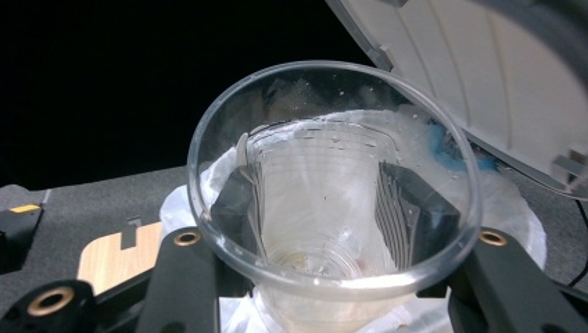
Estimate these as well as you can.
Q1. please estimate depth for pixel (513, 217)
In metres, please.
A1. 0.194 m

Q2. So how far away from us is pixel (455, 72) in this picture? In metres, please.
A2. 0.183 m

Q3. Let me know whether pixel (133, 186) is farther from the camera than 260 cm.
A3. No

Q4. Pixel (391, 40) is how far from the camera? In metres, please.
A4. 0.218 m

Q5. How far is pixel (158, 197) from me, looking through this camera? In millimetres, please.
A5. 1320 mm

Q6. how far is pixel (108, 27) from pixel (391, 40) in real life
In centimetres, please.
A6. 91.2 cm

